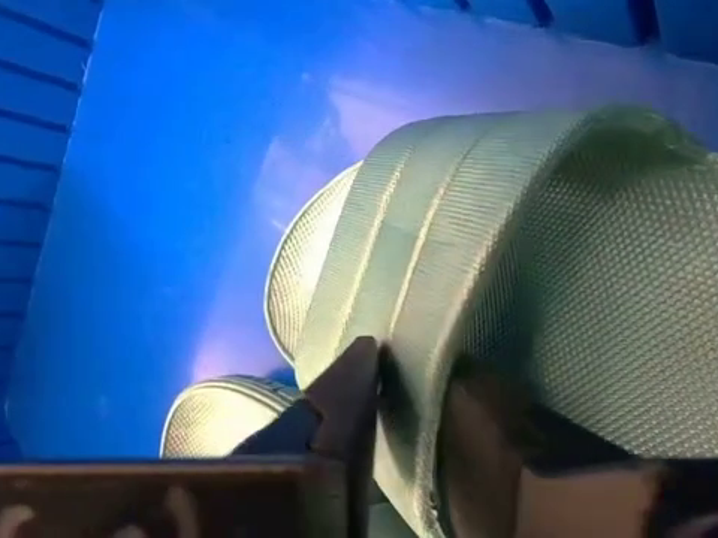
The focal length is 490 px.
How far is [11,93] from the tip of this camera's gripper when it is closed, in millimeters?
308

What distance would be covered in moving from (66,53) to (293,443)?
335 millimetres

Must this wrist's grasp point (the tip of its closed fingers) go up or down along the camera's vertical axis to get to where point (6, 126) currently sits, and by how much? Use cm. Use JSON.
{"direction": "up", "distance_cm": 10.7}

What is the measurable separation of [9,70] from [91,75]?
0.144 feet

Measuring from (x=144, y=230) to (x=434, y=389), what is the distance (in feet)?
0.801

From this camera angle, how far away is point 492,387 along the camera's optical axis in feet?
0.255

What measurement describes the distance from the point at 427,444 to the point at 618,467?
0.049 m

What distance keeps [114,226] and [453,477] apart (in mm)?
280

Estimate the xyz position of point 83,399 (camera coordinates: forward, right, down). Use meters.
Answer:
(0.315, -0.182, 0.086)

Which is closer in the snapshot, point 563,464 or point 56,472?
point 56,472

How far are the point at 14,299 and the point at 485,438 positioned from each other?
0.376 metres

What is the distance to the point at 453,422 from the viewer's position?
8.1cm

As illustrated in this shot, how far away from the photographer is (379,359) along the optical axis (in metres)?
0.094

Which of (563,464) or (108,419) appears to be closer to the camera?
(563,464)

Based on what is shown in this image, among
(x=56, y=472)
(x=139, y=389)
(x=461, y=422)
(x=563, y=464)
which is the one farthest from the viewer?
(x=139, y=389)

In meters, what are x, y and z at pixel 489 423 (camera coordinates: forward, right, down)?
(0.067, 0.018, 0.022)

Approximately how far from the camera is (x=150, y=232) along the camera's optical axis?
28.0cm

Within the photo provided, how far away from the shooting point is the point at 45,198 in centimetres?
32.5

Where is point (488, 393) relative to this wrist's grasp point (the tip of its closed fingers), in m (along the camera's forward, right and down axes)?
(-0.034, 0.010, -0.001)

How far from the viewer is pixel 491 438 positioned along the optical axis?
0.215 ft

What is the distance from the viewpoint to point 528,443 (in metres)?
0.060

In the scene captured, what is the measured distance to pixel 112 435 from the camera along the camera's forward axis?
29.7 cm

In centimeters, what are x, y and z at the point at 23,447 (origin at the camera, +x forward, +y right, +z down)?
(35.8, -25.3, 13.5)

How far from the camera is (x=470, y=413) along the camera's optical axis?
0.074m

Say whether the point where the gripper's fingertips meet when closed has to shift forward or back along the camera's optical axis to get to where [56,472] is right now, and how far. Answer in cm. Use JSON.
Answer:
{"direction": "back", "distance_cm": 7.6}

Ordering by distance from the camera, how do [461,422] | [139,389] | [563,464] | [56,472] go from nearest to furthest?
[56,472]
[563,464]
[461,422]
[139,389]

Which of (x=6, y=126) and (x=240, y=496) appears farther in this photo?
(x=6, y=126)
